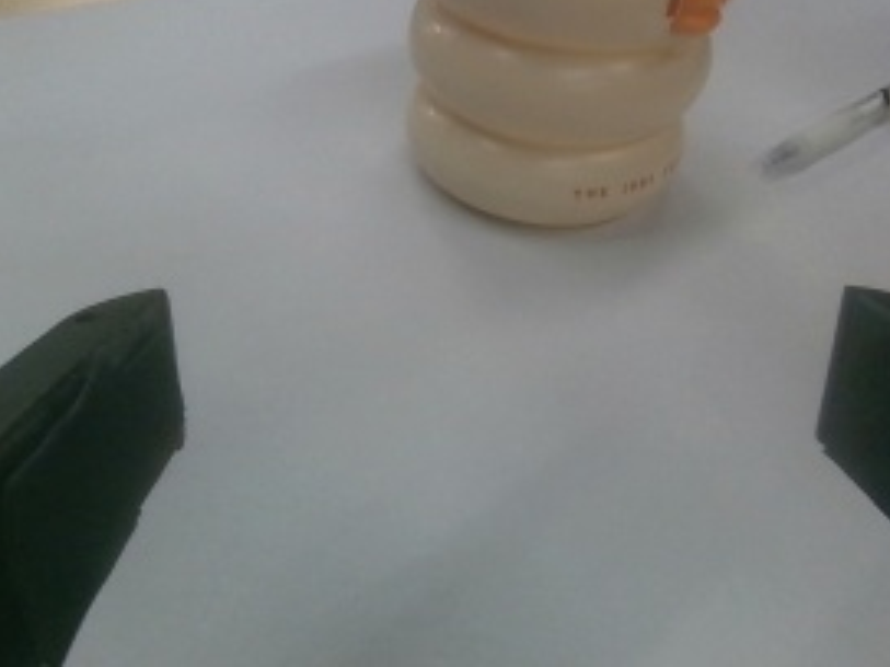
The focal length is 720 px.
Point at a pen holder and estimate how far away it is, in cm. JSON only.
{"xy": [566, 8], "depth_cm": 19.5}
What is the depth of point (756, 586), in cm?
16.2
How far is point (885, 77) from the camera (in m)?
0.358
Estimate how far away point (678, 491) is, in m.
0.178
